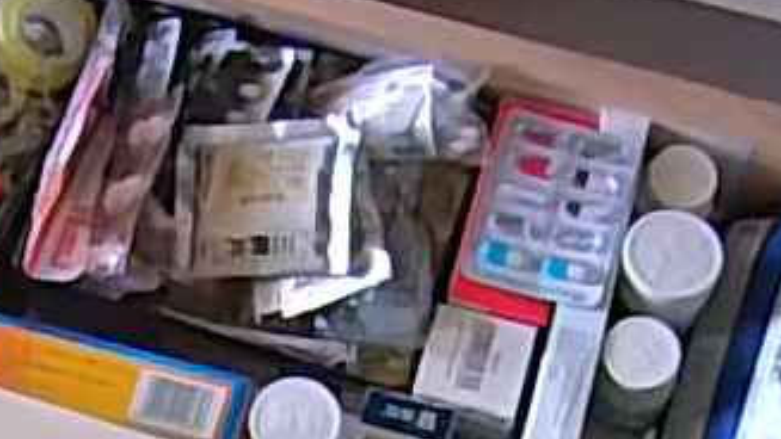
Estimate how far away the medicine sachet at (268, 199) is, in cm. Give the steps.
Edge pixels: (175, 199), (355, 199)
True size ≈ 7.4 cm
Apparent size = 355 - 175 = 180 px
Focal length ≈ 1480 px
Depth = focal length · true size / apparent size = 1480 · 7.4 / 180 = 60.8 cm
